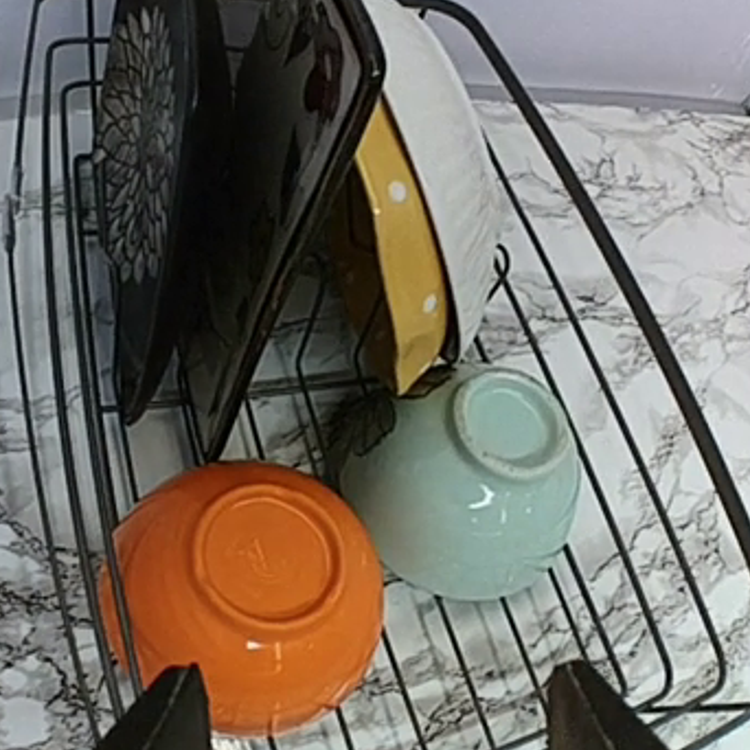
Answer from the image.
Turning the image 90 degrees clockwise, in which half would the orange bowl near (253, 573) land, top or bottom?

top

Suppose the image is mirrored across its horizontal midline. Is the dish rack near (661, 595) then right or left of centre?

right

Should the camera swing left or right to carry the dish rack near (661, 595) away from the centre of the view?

left

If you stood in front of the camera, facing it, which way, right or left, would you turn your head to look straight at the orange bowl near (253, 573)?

right

